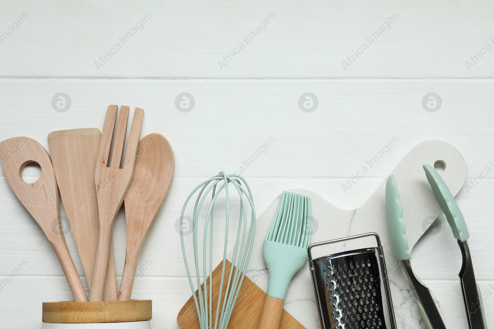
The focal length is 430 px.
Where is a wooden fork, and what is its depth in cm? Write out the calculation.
Pixel: (113, 185)
Endpoints: (95, 300), (125, 106)
Size in pixels = sqrt((125 - 95)^2 + (300 - 106)^2) = 196 px
Physical size: about 13.3 cm
Distance = focal length * physical size / size in pixels = 430 * 13.3 / 196 = 29.2 cm
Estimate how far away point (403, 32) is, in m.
0.316
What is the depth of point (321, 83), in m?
0.313
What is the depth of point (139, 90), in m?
0.316
